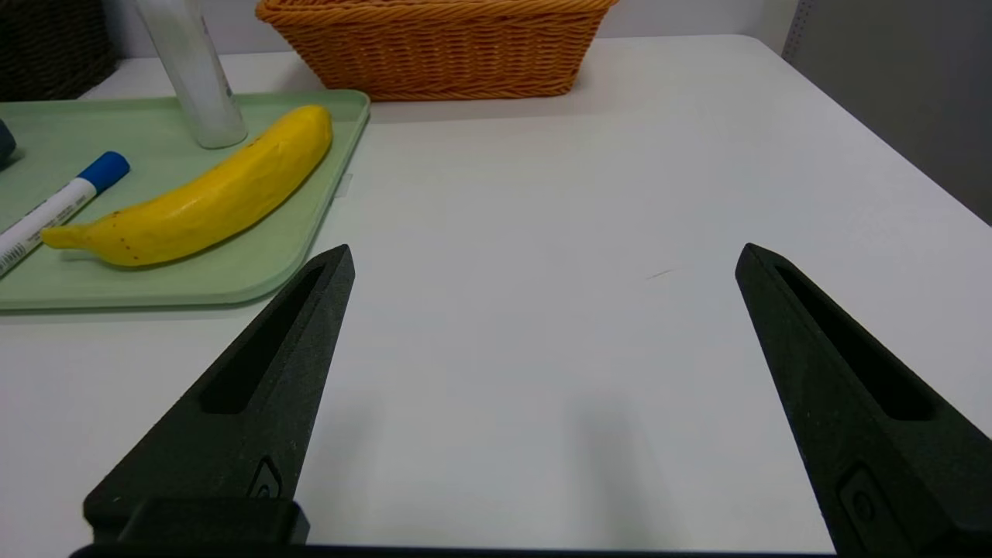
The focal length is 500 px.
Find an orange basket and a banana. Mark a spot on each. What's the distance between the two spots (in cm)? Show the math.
Orange basket: at (438, 47), depth ≈ 40.4 cm
Banana: at (202, 198), depth ≈ 28.0 cm
Difference in the image plane ≈ 18.4 cm
Depth difference = 40.4 - 28.0 = 12.4 cm
Distance = √(difference in the image plane² + depth difference²) = √(18.4² + 12.4²) = 22.2 cm
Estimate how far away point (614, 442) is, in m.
0.200
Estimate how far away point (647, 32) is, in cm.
56.2
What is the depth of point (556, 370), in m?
0.227
